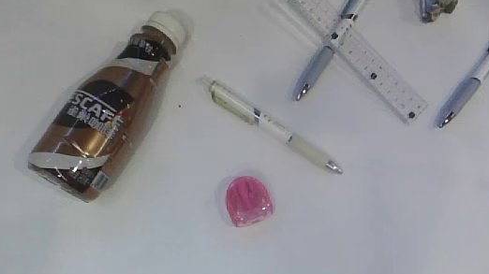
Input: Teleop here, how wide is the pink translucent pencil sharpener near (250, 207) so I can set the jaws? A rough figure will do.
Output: Roughly 4 centimetres
